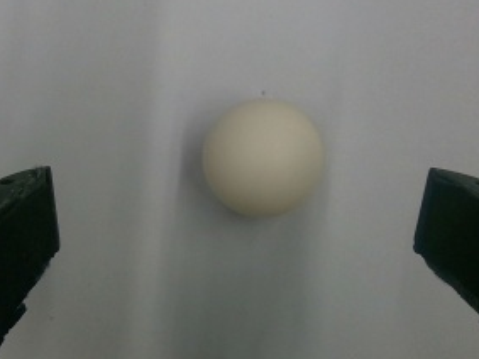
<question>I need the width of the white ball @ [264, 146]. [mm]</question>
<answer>The white ball @ [264, 146] is approximately 39 mm in width.</answer>
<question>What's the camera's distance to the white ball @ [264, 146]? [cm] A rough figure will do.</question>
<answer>The distance from the camera to the white ball @ [264, 146] is 11 cm.</answer>
